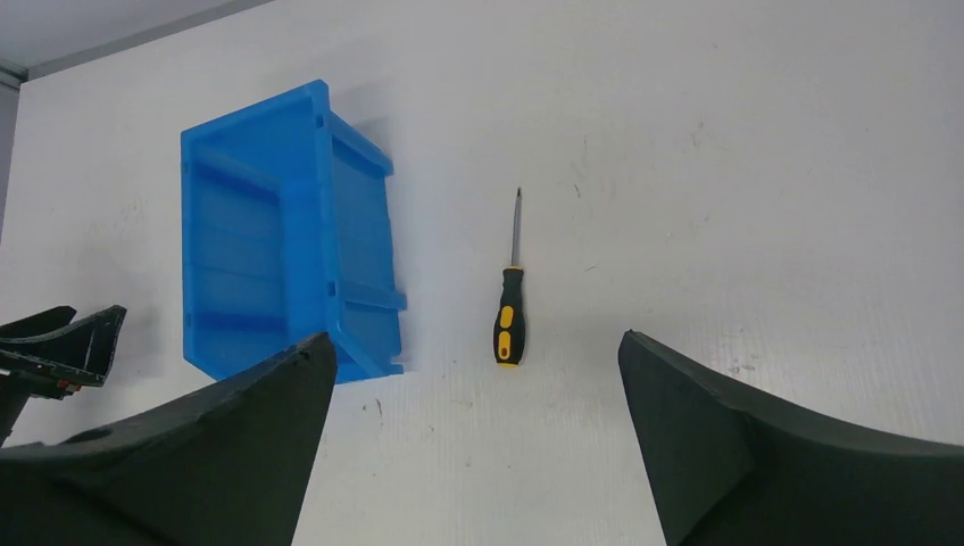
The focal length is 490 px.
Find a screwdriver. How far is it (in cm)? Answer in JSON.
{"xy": [510, 323], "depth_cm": 40.1}
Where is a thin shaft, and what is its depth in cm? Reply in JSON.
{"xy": [520, 188], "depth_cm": 44.0}
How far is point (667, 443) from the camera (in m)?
0.111
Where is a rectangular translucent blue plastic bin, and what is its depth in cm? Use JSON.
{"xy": [285, 230], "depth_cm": 51.8}
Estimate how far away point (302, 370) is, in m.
0.122
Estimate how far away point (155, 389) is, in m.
0.549
